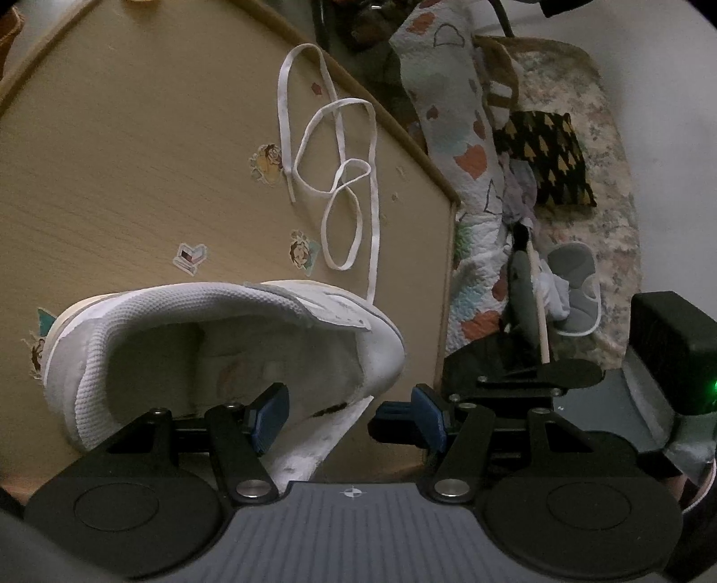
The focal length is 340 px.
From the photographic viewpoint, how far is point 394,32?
907 millimetres

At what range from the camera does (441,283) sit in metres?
0.422

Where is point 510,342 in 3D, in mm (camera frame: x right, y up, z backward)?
(417, -83, -828)

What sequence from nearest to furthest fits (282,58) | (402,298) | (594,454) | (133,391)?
1. (594,454)
2. (133,391)
3. (282,58)
4. (402,298)

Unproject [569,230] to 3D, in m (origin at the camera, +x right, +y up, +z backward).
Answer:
(0.808, 0.301, -1.053)

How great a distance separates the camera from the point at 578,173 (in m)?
0.967

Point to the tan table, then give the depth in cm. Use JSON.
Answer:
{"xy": [112, 180], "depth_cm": 13.7}

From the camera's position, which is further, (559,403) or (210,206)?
(210,206)

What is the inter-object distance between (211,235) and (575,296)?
1.173 metres

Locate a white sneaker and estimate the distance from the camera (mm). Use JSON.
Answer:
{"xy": [215, 332], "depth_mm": 140}

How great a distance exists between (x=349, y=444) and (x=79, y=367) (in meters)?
0.238

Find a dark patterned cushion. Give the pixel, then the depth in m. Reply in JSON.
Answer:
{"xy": [547, 157], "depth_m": 0.982}

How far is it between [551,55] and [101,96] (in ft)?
5.433

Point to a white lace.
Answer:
(354,180)

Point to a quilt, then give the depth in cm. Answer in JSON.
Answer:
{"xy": [462, 135], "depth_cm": 79.1}

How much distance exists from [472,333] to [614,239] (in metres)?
0.800

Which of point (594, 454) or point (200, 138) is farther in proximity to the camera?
point (200, 138)

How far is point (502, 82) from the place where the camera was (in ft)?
2.959

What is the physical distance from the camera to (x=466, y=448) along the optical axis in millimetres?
78

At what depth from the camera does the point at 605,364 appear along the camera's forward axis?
104.5 centimetres

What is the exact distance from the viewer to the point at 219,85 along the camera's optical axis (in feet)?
0.596

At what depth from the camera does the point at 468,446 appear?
0.079 meters
